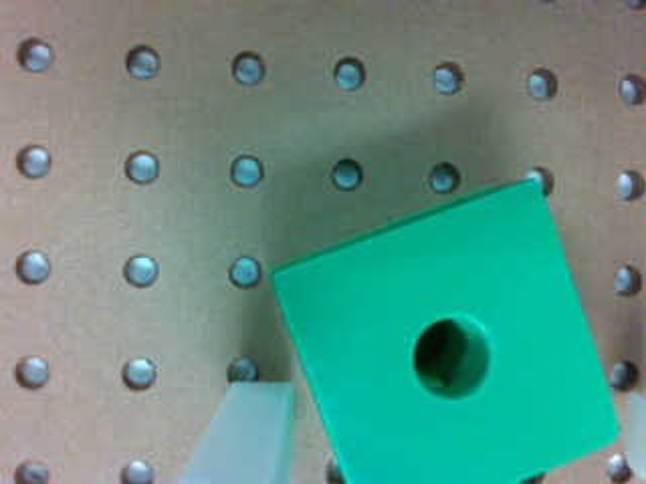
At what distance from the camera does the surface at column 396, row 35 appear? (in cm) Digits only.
15.8

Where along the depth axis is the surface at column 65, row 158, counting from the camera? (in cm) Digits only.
15.1

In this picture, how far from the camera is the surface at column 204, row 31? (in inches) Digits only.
6.0

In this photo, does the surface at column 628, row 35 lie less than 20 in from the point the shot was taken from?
Yes

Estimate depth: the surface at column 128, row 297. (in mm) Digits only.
153

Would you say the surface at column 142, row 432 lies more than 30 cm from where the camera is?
No

